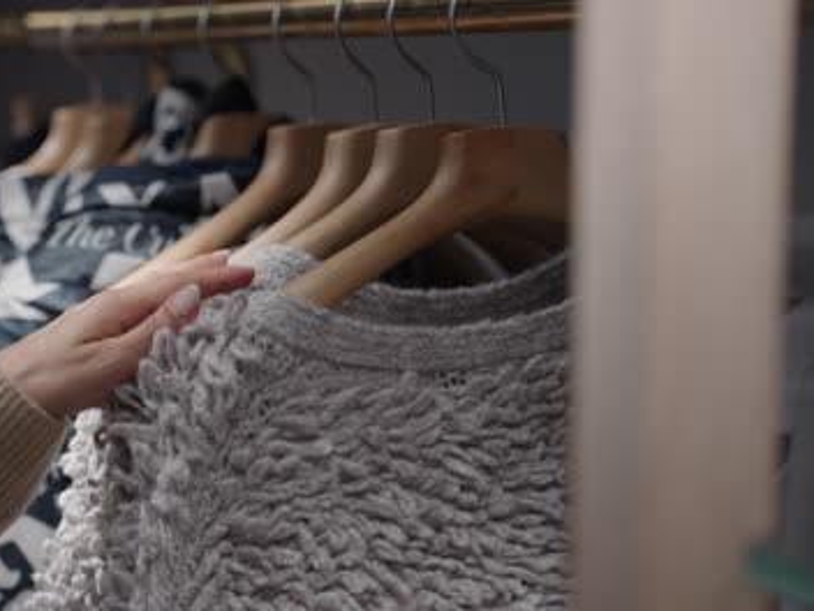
The wooden hanger located at <456, 204> has a depth from the camera of 1.24 m.
